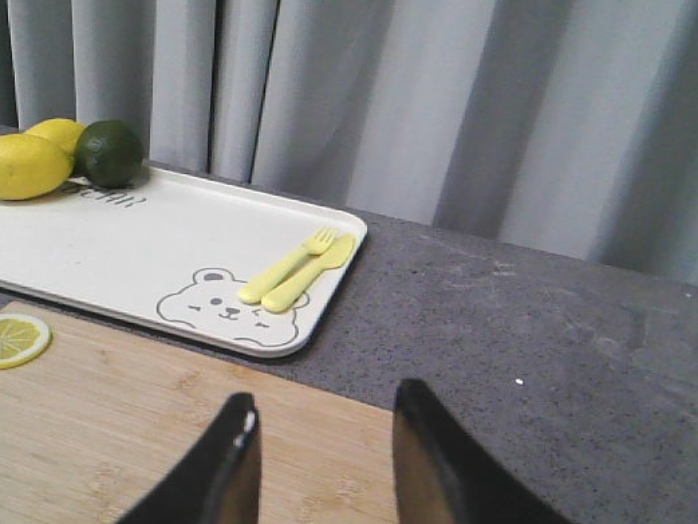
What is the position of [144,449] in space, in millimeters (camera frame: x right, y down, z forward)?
(-115, 105, 367)

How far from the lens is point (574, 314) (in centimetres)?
60.5

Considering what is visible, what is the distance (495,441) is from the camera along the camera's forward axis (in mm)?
442

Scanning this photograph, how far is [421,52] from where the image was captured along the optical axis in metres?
0.69

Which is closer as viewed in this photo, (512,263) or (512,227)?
(512,263)

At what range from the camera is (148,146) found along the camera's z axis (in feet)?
2.68

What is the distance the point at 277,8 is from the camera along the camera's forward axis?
2.231 feet

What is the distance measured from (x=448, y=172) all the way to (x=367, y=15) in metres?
0.19

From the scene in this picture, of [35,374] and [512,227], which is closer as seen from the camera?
[35,374]

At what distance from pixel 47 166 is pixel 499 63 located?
455 mm

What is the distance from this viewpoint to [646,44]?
2.076ft

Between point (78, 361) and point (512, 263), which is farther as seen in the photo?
point (512, 263)

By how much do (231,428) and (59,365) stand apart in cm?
36.5

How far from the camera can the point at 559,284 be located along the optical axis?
2.131 feet

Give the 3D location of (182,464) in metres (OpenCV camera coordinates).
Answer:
(-0.022, 0.027, 0.087)

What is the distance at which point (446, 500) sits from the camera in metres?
0.08

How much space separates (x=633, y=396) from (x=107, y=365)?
38.0 cm

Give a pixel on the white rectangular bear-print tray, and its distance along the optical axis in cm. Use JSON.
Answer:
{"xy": [164, 251], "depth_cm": 59.0}
